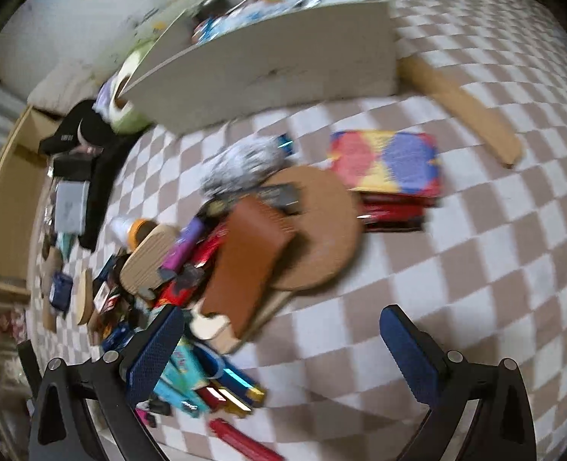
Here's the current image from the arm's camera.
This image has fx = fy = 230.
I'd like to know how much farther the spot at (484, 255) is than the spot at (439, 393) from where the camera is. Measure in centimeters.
8 cm

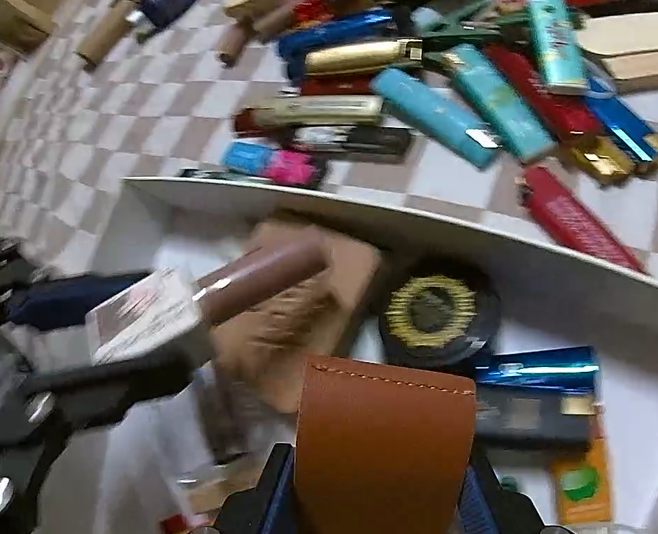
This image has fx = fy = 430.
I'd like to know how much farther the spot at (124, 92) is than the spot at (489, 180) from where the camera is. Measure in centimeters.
19 cm

